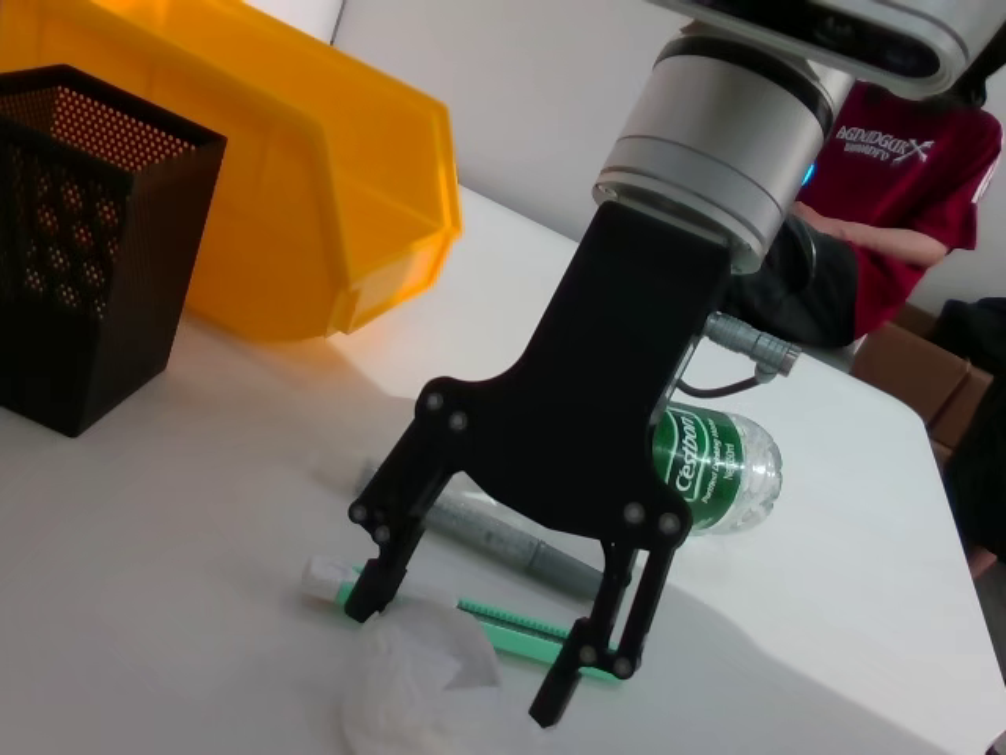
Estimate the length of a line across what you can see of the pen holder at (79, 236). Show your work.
Real size ~ 12.5 cm
Opposite edges: (112, 87), (112, 409)
Apparent size = 409 - 87 = 322 px
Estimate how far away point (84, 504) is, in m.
0.33
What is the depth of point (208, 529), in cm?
34.3
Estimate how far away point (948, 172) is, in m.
2.03
